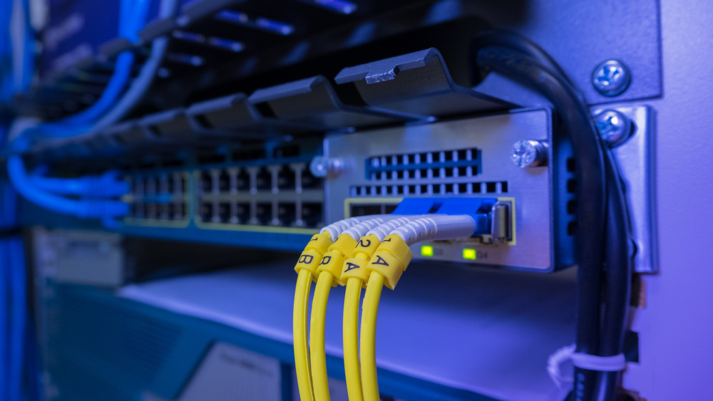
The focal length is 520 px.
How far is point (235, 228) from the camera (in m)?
0.245
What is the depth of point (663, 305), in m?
0.144
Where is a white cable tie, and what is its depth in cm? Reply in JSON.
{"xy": [581, 364], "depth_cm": 14.1}
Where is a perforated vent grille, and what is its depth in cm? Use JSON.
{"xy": [429, 189], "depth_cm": 17.2}
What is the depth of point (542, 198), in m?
0.149
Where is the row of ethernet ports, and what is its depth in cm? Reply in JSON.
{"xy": [264, 213], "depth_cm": 23.6}
